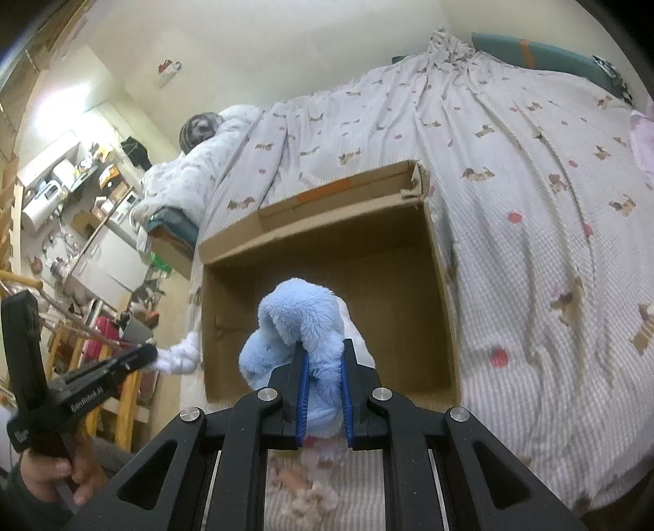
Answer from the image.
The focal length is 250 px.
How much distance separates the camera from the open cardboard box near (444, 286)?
Estimated at 186 millimetres.

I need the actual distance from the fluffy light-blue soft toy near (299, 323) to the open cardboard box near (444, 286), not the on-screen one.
Around 130 millimetres.

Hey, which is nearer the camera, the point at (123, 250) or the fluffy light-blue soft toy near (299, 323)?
the fluffy light-blue soft toy near (299, 323)

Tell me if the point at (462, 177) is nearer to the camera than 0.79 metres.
Yes

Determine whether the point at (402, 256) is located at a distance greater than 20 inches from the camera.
No

